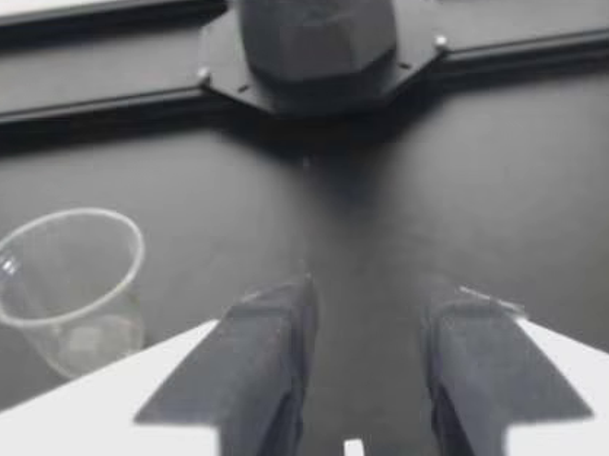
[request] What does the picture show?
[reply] A gripper's two dark fingers are over a black surface with a clear plastic cup at the left and a dark mounted base at the top.
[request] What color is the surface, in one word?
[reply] Black
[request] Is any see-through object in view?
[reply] Yes, a clear cup.
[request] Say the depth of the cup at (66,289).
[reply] 58.7 centimeters.
